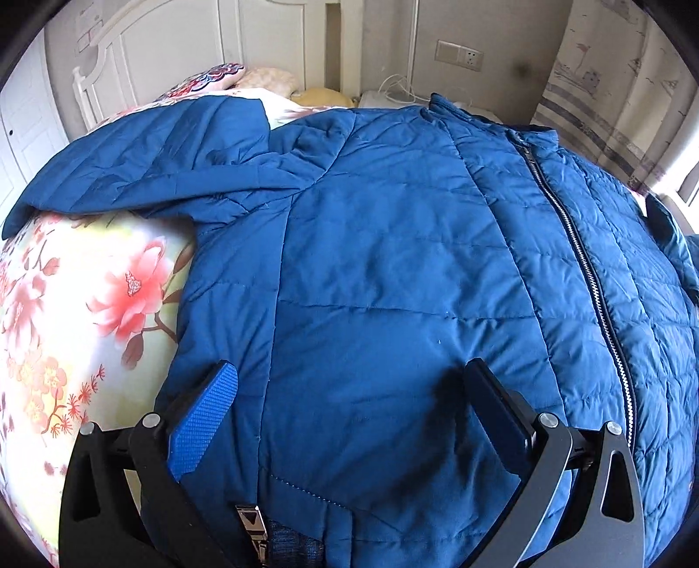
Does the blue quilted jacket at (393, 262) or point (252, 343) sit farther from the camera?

the blue quilted jacket at (393, 262)

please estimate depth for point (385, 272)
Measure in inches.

5.0 in

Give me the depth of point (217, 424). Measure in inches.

3.2 in

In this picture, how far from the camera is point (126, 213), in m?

0.150 m

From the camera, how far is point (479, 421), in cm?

9.0 cm

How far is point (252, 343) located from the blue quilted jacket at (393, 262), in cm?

7.5 cm

